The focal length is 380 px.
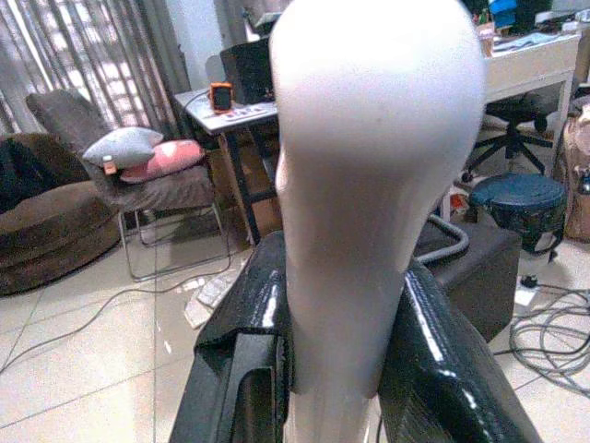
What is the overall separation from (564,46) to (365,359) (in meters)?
1.502

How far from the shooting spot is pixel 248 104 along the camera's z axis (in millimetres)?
1110

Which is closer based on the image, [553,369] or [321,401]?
[321,401]

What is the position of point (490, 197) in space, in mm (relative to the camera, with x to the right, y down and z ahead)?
(577, -69, 1136)

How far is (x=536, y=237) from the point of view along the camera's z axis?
1.105 meters

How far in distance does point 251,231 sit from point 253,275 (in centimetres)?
98.9

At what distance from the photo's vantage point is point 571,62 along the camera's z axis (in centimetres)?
122.4

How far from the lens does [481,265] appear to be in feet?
2.843

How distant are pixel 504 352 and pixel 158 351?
3.334ft

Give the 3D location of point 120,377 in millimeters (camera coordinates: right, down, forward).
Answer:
(-541, 476, 1127)

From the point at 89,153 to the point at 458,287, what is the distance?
4.239 feet

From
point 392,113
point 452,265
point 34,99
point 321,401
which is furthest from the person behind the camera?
point 34,99

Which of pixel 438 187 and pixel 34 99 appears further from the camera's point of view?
pixel 34 99

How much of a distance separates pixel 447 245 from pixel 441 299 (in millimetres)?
897

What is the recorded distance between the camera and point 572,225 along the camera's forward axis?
51.02 inches

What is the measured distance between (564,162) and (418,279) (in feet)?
4.858

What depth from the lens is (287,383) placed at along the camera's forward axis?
6.7 cm

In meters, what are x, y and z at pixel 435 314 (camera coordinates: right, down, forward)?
(0.023, 0.016, 0.063)

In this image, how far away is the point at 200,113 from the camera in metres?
1.134

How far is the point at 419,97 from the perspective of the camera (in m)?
0.057

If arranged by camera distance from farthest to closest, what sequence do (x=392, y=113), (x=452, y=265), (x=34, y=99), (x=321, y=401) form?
(x=34, y=99) → (x=452, y=265) → (x=321, y=401) → (x=392, y=113)

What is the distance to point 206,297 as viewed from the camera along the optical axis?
130.9 centimetres
